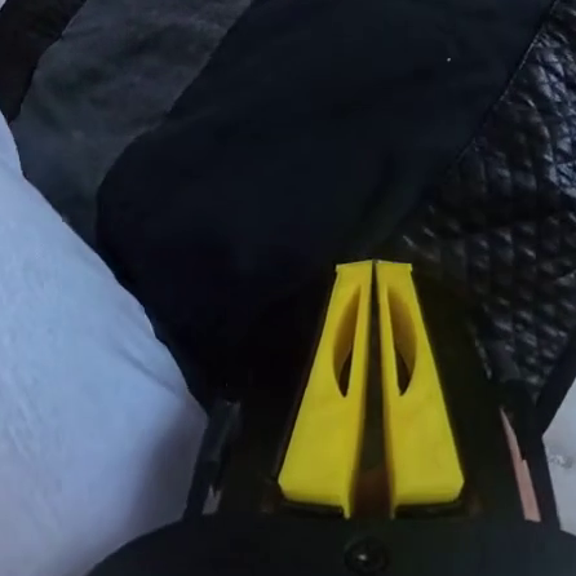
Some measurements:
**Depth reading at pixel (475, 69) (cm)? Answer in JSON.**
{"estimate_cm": 14.8}

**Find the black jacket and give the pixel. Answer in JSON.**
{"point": [351, 70]}

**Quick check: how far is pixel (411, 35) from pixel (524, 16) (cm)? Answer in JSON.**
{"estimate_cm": 7.0}

